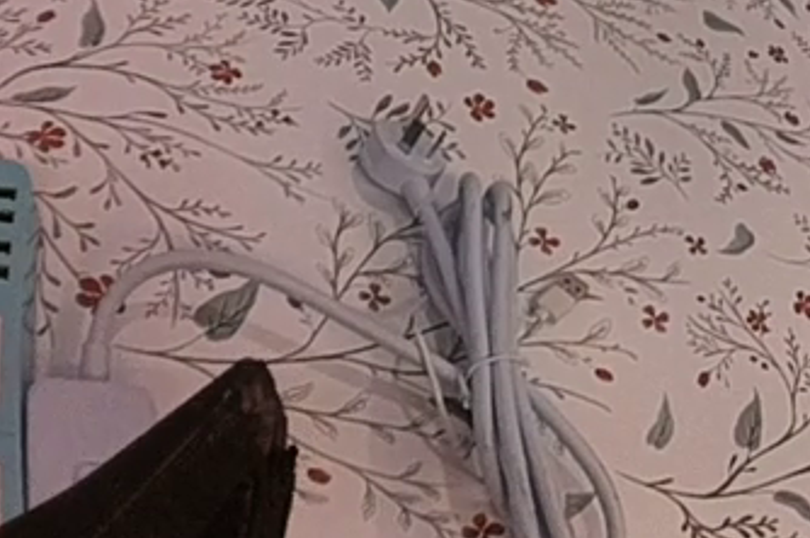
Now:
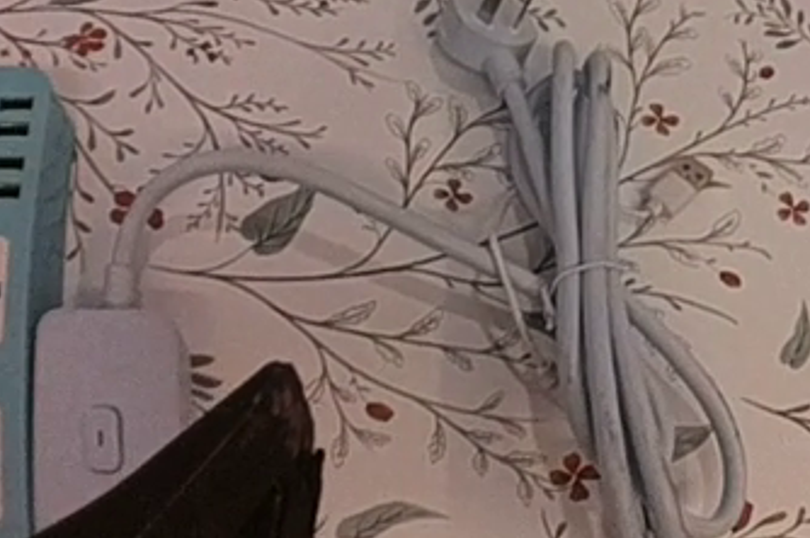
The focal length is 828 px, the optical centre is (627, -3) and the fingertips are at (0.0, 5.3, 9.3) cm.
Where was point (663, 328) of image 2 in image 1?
[556, 412]
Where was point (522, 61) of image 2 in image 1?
[433, 187]
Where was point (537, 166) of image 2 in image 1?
[450, 275]
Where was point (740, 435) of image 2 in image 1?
[620, 500]
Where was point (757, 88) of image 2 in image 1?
[625, 217]
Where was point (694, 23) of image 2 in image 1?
[572, 159]
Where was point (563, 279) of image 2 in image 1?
[477, 369]
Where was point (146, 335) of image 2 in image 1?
[125, 405]
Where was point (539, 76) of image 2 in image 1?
[447, 200]
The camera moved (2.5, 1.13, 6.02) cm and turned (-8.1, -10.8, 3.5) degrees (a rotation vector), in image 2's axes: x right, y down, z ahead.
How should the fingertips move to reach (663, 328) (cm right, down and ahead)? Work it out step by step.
In image 1: (556, 412)
Lens distortion: too large to triangulate
Estimated depth ≈ 24.6 cm
Right of the camera ≈ 1.1 cm
Down from the camera ≈ 10.4 cm
Offset = (right, down, depth) − fingertips = (1.1, 10.4, 24.6) − (0.0, 5.3, 9.3) = (1.1, 5.1, 15.3) cm
Is that point where the fingertips would close? no
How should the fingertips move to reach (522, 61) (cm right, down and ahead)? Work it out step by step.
In image 1: (433, 187)
Lens distortion: too large to triangulate
Estimated depth ≈ 30.4 cm
Right of the camera = (x − centre x) × depth / focal length = (522 − 627) × 30.4 / 828 = -3.9 cm
Down from the camera = (y − centre y) × depth / focal length = (61 − (-3)) × 30.4 / 828 = 2.3 cm
Offset = (right, down, depth) − fingertips = (-3.9, 2.3, 30.4) − (0.0, 5.3, 9.3) = (-3.9, -3.0, 21.1) cm
Is that point where the fingertips would close? no
